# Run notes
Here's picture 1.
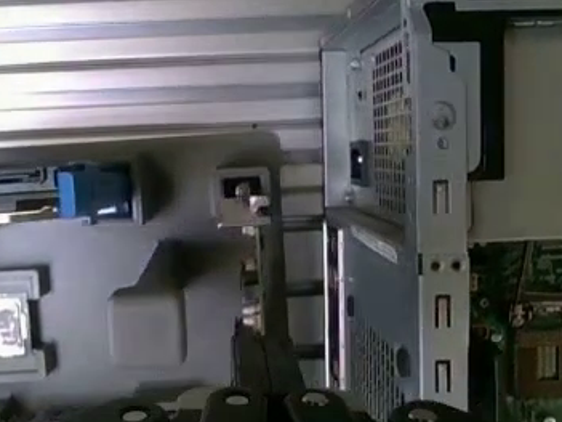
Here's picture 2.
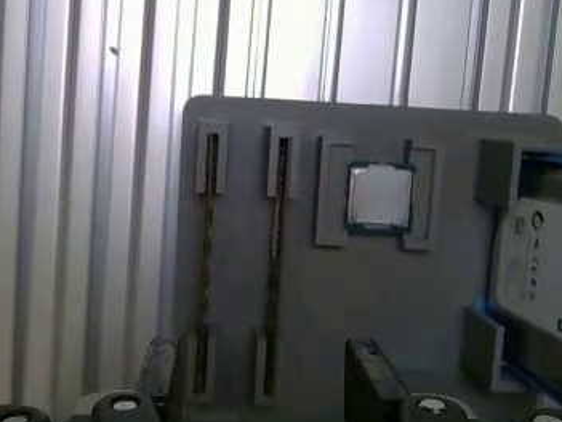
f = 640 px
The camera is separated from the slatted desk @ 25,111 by 0.326 m.
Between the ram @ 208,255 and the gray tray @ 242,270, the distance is 0.020 m.
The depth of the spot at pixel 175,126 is 0.336 m.
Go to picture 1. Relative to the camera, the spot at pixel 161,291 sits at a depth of 0.237 m.
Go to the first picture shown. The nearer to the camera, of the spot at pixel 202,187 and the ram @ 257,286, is the ram @ 257,286.
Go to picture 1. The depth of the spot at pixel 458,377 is 0.221 m.
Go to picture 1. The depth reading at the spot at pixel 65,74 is 0.359 m.
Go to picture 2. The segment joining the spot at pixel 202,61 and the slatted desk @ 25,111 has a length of 0.099 m.
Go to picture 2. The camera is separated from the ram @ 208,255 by 0.337 m.
